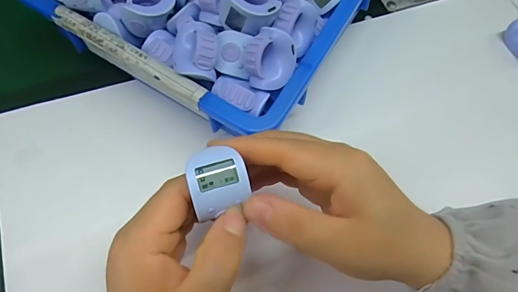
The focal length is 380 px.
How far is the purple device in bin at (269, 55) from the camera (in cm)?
26.7
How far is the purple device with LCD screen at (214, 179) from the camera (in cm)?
20.3
